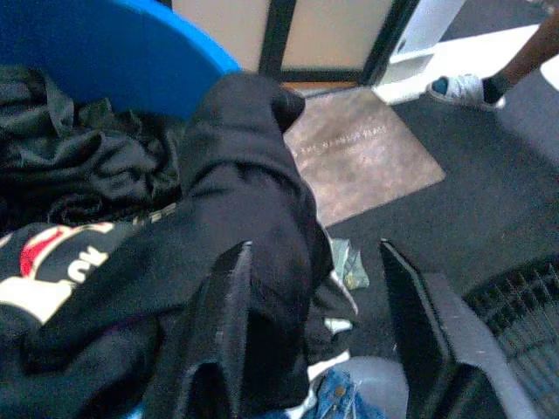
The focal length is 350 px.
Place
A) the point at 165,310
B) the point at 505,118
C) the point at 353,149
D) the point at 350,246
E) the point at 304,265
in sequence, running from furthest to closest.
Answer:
the point at 505,118 > the point at 353,149 > the point at 350,246 > the point at 304,265 > the point at 165,310

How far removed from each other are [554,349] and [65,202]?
355mm

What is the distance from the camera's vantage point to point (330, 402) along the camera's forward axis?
0.54m

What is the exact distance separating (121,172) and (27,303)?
0.330ft

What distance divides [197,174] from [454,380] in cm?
14.1

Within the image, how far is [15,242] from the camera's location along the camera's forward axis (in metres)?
0.20

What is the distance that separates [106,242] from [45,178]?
64 millimetres

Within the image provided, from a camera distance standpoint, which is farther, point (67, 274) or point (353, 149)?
point (353, 149)

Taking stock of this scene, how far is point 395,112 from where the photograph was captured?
99.7 centimetres

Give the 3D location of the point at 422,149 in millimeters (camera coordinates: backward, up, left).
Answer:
(-945, 153, -383)

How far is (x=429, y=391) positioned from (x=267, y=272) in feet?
0.26

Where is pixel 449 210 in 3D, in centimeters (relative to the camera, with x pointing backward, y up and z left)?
(-85.8, -1.0, -41.4)

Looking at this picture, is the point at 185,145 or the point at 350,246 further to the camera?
the point at 350,246

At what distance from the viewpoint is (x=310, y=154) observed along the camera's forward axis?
34.21 inches

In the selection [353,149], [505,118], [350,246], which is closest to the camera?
[350,246]

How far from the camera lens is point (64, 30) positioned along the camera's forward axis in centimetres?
25.8

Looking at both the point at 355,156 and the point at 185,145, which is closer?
the point at 185,145

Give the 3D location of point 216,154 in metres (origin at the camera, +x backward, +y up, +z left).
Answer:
(-0.174, 0.025, 0.031)

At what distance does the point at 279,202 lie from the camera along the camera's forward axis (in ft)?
0.56

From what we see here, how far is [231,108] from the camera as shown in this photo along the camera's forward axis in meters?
0.19

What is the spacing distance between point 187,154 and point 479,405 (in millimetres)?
169

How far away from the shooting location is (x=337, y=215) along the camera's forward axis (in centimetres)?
79.8

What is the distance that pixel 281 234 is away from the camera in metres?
0.16
